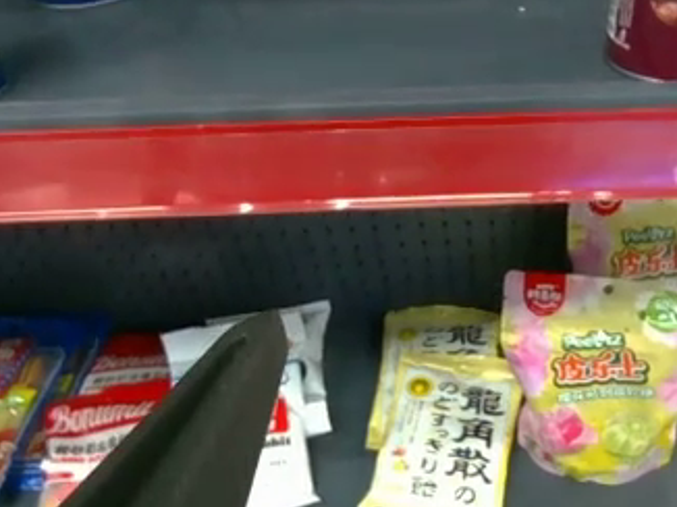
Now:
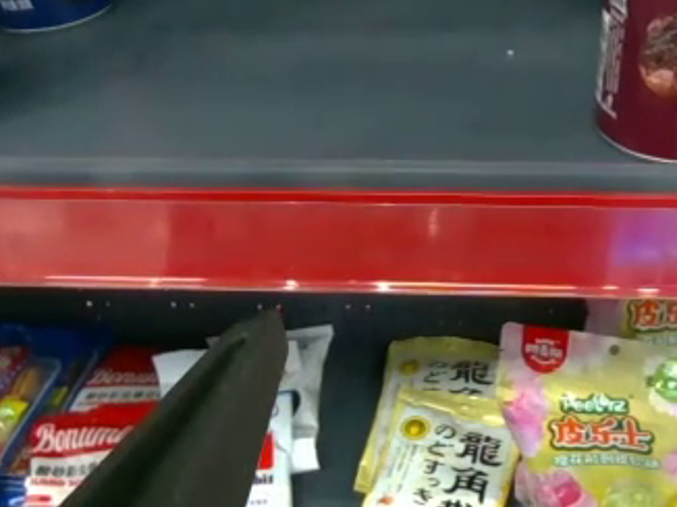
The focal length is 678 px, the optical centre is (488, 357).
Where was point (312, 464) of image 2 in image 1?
[325, 427]
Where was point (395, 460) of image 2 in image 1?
[404, 416]
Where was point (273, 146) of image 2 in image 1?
[337, 85]
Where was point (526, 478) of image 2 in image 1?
[530, 421]
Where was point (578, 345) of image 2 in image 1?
[575, 288]
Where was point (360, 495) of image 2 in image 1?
[373, 451]
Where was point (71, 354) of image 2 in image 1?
[74, 342]
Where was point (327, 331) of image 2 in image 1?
[324, 306]
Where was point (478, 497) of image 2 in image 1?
[486, 443]
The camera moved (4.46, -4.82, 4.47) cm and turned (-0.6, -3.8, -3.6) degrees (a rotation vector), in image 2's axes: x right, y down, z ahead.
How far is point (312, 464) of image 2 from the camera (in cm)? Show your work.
Same point in image 1: (325, 427)
Lens distortion: small
Without the rotation = (325, 427) rotated by (0.6, 3.8, 3.6) degrees = (368, 410)
Shift in x = 368 - 312 = 56 px
Pixels from centre = 368 - 488 = -120 px
Depth = (focal length * move right - pixels from centre * move ahead) / shift = (678 * 4.46 - (-120) * 4.47) / 56 = (3023.88 - (-536.4)) / 56 = 3560.28 / 56 = 63.6 cm
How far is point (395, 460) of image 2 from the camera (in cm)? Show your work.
Same point in image 1: (404, 416)
Lens distortion: small
Without the rotation = (404, 416) rotated by (0.6, 3.8, 3.6) degrees = (446, 405)
Shift in y = 405 - 460 = -55 px
Pixels from centre = 405 - 357 = 48 px
Depth = (focal length * move down - pixels from centre * move ahead) / shift = (678 * (-4.82) - 48 * 4.47) / (-55) = (-3267.96 - 214.56) / (-55) = -3482.52 / (-55) = 63.3 cm
